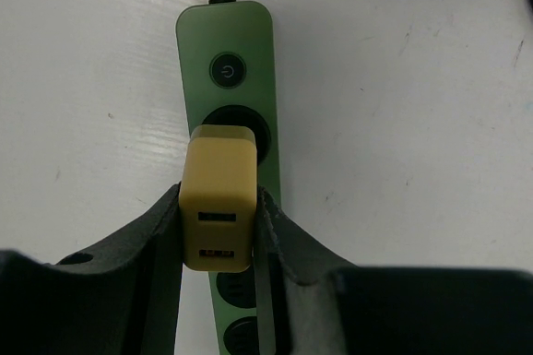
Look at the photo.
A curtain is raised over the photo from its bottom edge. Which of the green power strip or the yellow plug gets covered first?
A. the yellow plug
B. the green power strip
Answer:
A. the yellow plug
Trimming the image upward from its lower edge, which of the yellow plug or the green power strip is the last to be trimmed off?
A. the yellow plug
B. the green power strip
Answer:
B. the green power strip
